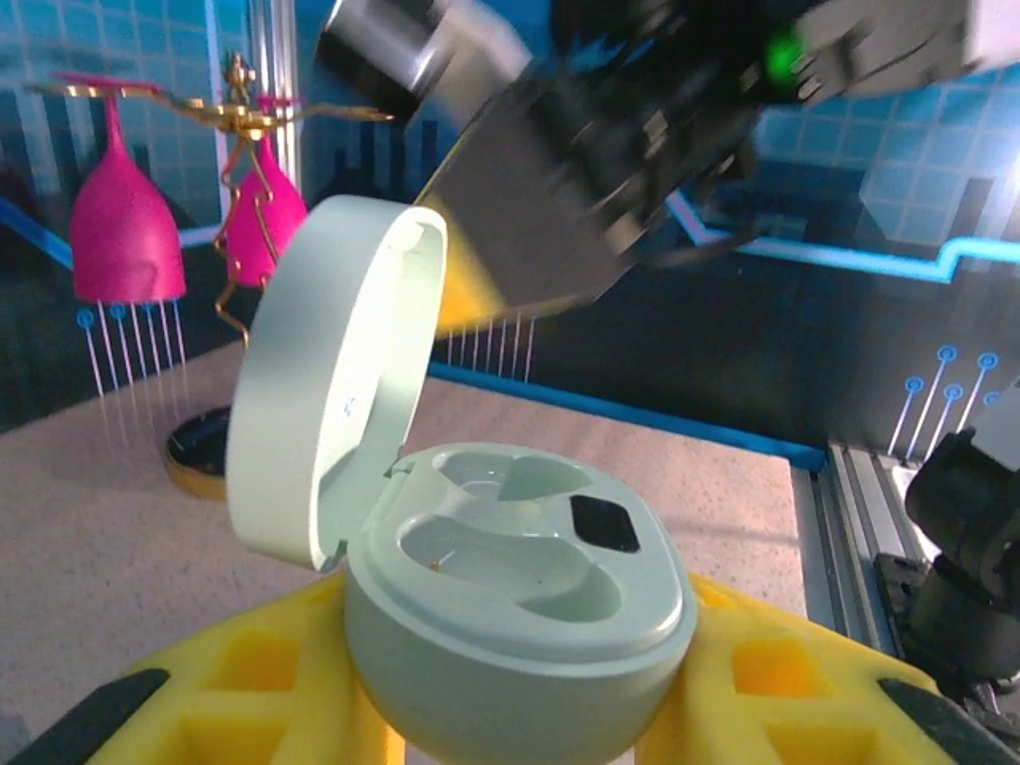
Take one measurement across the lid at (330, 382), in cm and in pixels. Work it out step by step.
Real size: about 4.5 cm
Endpoints: (286, 560), (376, 200)
Size in pixels = sqrt((376 - 286)^2 + (560 - 200)^2) = 371 px
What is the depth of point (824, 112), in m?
0.597
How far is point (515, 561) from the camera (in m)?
0.071
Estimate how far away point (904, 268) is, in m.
0.616
